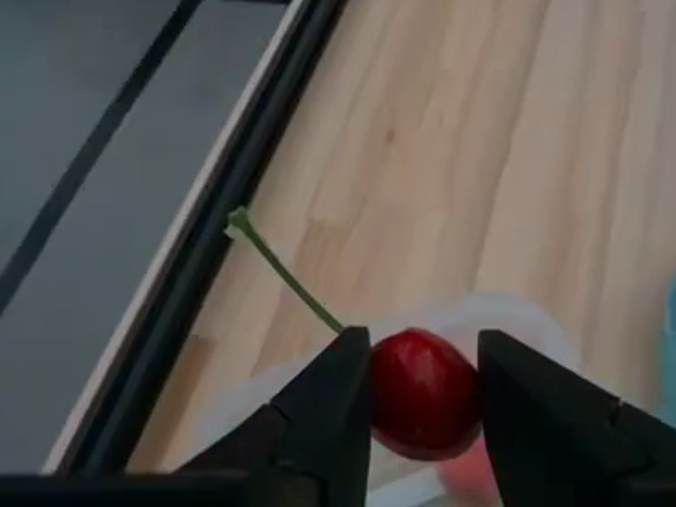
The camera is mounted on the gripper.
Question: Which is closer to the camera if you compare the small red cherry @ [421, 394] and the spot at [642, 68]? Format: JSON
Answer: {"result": "small red cherry @ [421, 394]"}

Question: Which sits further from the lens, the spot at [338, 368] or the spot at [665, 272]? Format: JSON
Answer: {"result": "spot at [665, 272]"}

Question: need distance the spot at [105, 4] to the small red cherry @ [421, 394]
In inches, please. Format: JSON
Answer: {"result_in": 84.3}

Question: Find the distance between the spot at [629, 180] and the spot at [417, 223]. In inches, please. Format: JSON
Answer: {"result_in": 4.2}

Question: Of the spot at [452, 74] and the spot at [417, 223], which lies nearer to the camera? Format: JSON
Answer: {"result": "spot at [417, 223]"}

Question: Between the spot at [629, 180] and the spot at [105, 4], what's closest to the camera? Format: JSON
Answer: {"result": "spot at [629, 180]"}

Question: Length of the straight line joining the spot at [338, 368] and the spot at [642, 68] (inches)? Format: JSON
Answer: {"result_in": 12.4}

